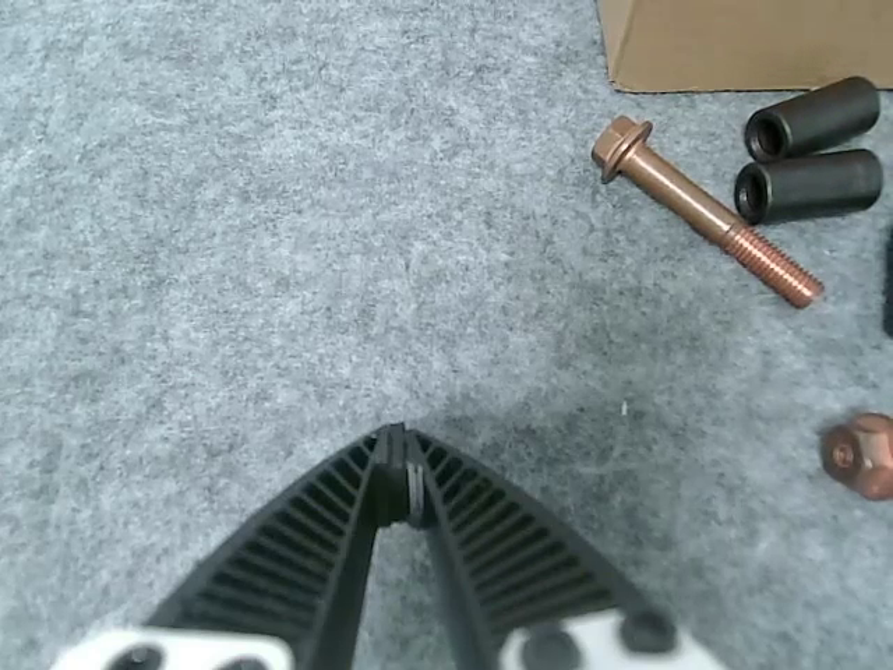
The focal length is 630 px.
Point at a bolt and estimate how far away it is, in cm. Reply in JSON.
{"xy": [705, 211], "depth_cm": 18.0}
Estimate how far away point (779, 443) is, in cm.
16.2
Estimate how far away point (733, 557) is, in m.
0.151
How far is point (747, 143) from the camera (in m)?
0.198
